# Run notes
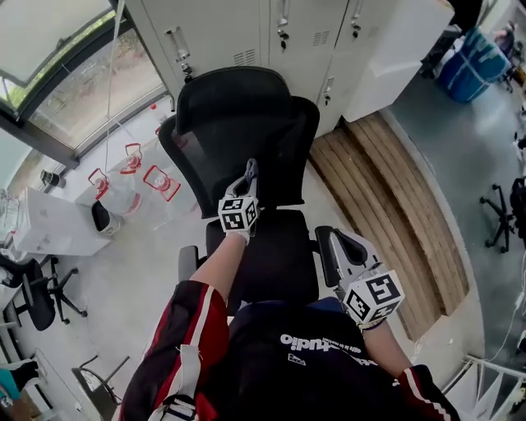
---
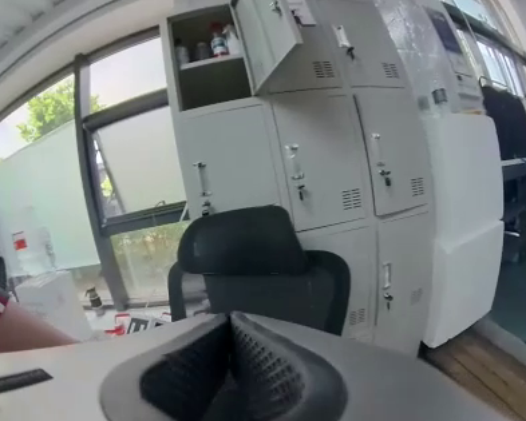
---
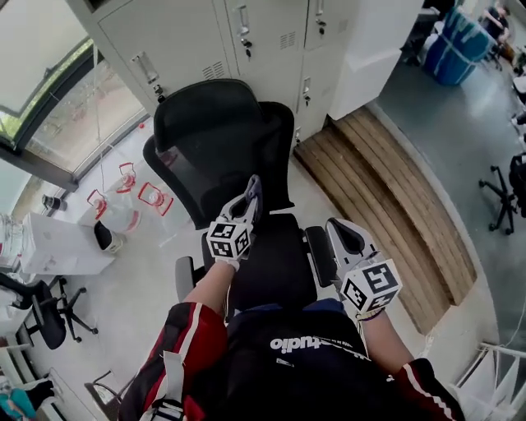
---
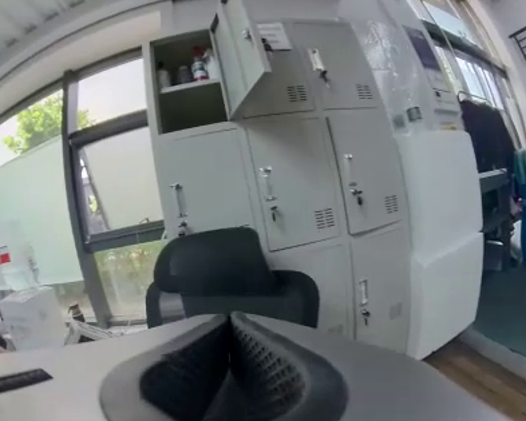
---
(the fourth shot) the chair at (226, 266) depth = 51.7 cm
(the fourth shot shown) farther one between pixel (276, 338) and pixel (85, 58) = pixel (85, 58)
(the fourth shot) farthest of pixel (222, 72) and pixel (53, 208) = pixel (53, 208)
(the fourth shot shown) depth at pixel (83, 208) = 119.9 cm
